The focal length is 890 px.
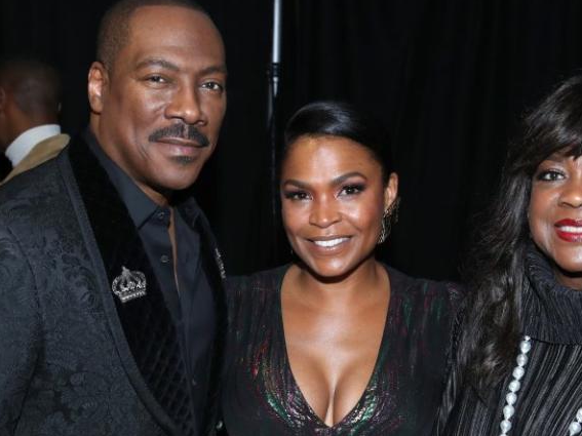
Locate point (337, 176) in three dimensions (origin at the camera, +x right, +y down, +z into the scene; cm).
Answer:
(11, -10, 209)

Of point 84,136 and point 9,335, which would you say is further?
point 84,136

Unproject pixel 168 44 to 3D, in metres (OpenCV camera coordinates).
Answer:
(-0.25, -0.36, 1.89)

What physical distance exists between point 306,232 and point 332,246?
7 centimetres

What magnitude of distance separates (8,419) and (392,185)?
1.07m

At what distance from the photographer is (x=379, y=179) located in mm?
2167

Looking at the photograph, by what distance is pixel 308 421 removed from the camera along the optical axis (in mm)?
2015

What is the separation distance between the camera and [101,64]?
197 cm

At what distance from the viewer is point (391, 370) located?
2.05 metres

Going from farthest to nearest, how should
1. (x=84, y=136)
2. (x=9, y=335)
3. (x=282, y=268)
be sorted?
(x=282, y=268)
(x=84, y=136)
(x=9, y=335)

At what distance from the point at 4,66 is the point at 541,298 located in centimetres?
206

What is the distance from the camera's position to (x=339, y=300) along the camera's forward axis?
218 cm

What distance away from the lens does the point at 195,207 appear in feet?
7.06

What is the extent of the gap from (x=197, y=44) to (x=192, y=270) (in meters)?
0.50

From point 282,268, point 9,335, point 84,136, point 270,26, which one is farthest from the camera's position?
point 270,26

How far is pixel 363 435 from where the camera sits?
1.99 m

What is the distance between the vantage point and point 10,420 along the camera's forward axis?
164cm

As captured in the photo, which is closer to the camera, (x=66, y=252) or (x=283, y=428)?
(x=66, y=252)

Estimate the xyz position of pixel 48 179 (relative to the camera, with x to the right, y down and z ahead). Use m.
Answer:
(-0.47, -0.08, 1.77)

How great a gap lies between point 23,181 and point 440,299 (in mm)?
1005

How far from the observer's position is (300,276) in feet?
7.37

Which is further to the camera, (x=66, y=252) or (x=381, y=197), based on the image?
(x=381, y=197)

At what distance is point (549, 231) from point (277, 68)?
1752 millimetres
